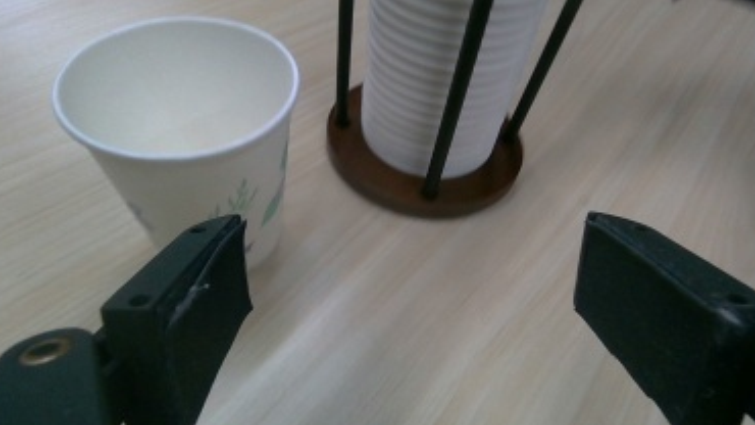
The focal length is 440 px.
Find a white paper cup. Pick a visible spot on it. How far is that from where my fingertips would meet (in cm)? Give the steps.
Where the fingertips would meet: at (407, 240), depth: about 11.4 cm
White paper cup: at (176, 92), depth: about 17.0 cm
Ahead = object depth - fingertip depth = 17.0 - 11.4 = 5.6 cm
Right of the fingertips: about -8.4 cm
Down from the fingertips: about -5.3 cm
Straight-line distance = sqrt(ahead^2 + right^2 + down^2) = sqrt(5.6^2 + (-8.4)^2 + (-5.3)^2) = 11.4 cm
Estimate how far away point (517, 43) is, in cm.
17.3
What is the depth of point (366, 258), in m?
0.20
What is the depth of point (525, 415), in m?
0.16
